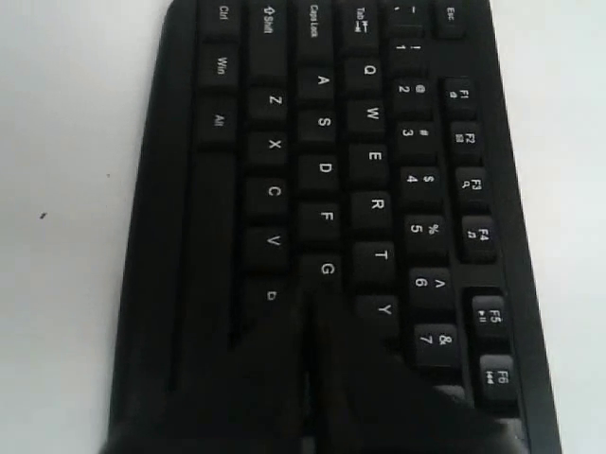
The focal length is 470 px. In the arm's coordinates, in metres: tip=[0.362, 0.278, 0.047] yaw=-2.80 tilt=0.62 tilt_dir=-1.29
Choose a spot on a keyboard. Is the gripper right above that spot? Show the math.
Keyboard: at (327, 142)
Where the gripper would land: (299, 337)
Gap right in the image ≈ 0.009 m
Gap up in the image ≈ 0.071 m
Image right, in the arm's axes = (cos(yaw), sin(yaw)) = (cos(-2.80), sin(-2.80)) = (-0.942, -0.335)
Image up, in the arm's axes = (-sin(yaw), cos(yaw)) = (0.335, -0.942)
Move = gap right * image right + gap up * image up = 0.009 * (-0.942, -0.335) + 0.071 * (0.335, -0.942) = (0.015, -0.070) m
Goal = tip + move = (0.362, 0.278) + (0.015, -0.070) = (0.377, 0.208) m
Length of the move = sqrt(0.015^2 + (-0.070)^2) = 0.072 m
Lined up (within 0.02 m)? 0.072 >= 0.02, so no
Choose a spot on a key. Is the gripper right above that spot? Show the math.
Key: at (268, 38)
Where the gripper would land: (299, 337)
Gap right in the image ≈ -0.014 m
Gap up in the image ≈ 0.116 m
Image right, in the arm's axes = (cos(yaw), sin(yaw)) = (cos(-2.80), sin(-2.80)) = (-0.942, -0.335)
Image up, in the arm's axes = (-sin(yaw), cos(yaw)) = (0.335, -0.942)
Move = gap right * image right + gap up * image up = -0.014 * (-0.942, -0.335) + 0.116 * (0.335, -0.942) = (0.052, -0.105) m
Goal = tip + move = (0.362, 0.278) + (0.052, -0.105) = (0.414, 0.173) m
Length of the move = sqrt(0.052^2 + (-0.105)^2) = 0.117 m
Lined up (within 0.02 m)? 0.117 >= 0.02, so no
